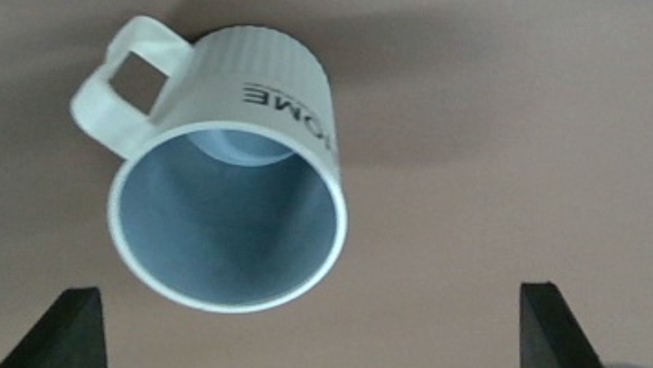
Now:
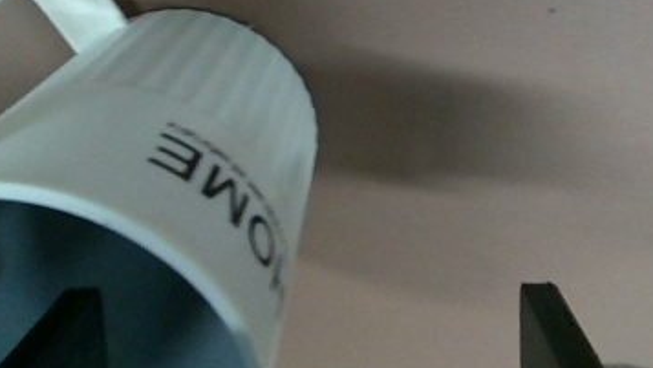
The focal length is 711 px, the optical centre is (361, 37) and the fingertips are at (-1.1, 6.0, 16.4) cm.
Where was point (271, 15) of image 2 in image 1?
[275, 15]
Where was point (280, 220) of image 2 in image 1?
[321, 119]
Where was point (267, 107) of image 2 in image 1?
[292, 65]
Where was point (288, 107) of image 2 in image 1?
[304, 63]
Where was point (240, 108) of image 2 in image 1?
[278, 69]
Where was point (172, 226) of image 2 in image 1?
[269, 123]
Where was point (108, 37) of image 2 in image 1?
[186, 58]
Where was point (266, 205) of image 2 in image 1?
[310, 112]
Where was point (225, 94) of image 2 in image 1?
[267, 63]
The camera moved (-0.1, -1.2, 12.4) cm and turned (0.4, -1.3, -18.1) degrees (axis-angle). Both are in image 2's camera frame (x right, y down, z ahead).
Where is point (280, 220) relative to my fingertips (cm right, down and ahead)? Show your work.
Match in image 1: (321, 119)
Lens distortion: small
Without the rotation = (321, 119) rotated by (-0.4, 1.3, 18.1) degrees = (313, 110)
Shift in y = 110 - 220 = -110 px
Pixels from centre = 110 - 37 = 73 px
Depth = (focal length * move down - pixels from centre * move ahead) / shift = (711 * (-1.2) - 73 * 12.4) / (-110) = (-853.2 - 905.2) / (-110) = -1758.4 / (-110) = 16.0 cm
Right of the camera = (x - centre x) * depth / focal length = (280 - 361) * 16.0 / 711 = -1.8 cm
Down from the camera = (y - centre y) * depth / focal length = (220 - 37) * 16.0 / 711 = 4.1 cm
From the fingertips = (right, down, depth) - fingertips = (-1.8, 4.1, 16.0) - (-1.1, 6.0, 16.4) = (-0.7, -1.9, -0.4) cm
Would closing now pinch that exact spot? no
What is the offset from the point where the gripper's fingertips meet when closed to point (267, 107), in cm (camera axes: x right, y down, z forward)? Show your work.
Match in image 1: (292, 65)
Lens distortion: small
Without the rotation = (292, 65) rotated by (-0.4, 1.3, 18.1) degrees = (302, 50)
Shift in y = 50 - 107 = -57 px
Pixels from centre = 50 - 37 = 13 px
Depth = (focal length * move down - pixels from centre * move ahead) / shift = (711 * (-1.2) - 13 * 12.4) / (-57) = (-853.2 - 161.2) / (-57) = -1014.4 / (-57) = 17.8 cm
Right of the camera = (x - centre x) * depth / focal length = (267 - 361) * 17.8 / 711 = -2.4 cm
Down from the camera = (y - centre y) * depth / focal length = (107 - 37) * 17.8 / 711 = 1.8 cm
From the fingertips = (right, down, depth) - fingertips = (-2.4, 1.8, 17.8) - (-1.1, 6.0, 16.4) = (-1.3, -4.2, 1.4) cm
Would closing now pinch that exact spot? no
